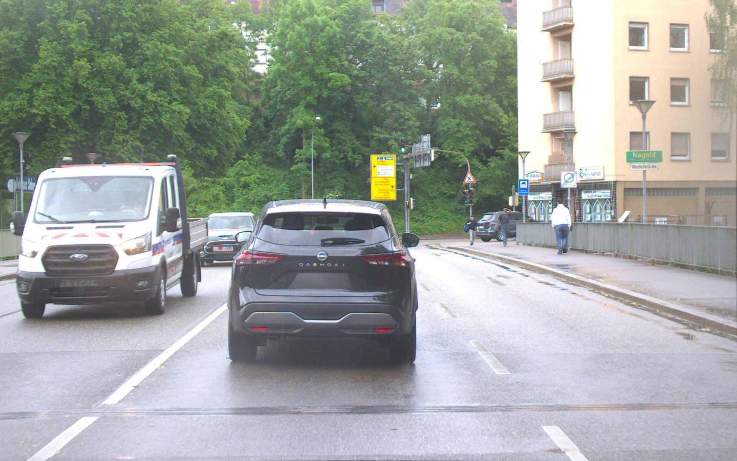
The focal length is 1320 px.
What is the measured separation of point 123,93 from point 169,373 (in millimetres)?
55636

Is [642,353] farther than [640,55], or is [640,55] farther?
[640,55]

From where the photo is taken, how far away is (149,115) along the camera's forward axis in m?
66.9

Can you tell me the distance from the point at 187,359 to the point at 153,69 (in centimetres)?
5656

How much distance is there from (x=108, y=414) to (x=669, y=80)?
6271cm

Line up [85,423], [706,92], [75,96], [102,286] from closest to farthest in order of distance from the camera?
1. [85,423]
2. [102,286]
3. [75,96]
4. [706,92]

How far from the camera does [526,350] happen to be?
14.4 metres

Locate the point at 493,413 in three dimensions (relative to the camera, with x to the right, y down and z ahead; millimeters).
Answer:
(975, 1429, 10106)

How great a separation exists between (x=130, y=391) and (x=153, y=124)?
56.8 m

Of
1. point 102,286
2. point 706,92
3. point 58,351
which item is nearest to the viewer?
point 58,351

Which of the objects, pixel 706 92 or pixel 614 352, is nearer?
pixel 614 352

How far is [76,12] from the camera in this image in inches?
2613

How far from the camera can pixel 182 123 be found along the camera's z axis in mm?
67968

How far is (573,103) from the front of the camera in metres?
74.6

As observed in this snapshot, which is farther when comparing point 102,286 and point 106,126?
point 106,126

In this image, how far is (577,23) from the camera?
71.9 meters

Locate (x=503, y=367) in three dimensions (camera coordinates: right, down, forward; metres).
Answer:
(1.32, 1.35, 12.64)

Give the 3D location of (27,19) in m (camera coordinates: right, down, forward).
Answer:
(-17.64, -10.67, 68.54)

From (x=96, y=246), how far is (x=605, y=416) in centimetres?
1016

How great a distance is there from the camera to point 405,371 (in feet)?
39.8

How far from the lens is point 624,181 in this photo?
6868cm

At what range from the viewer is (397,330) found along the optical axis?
11.8m

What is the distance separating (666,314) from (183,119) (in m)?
49.3
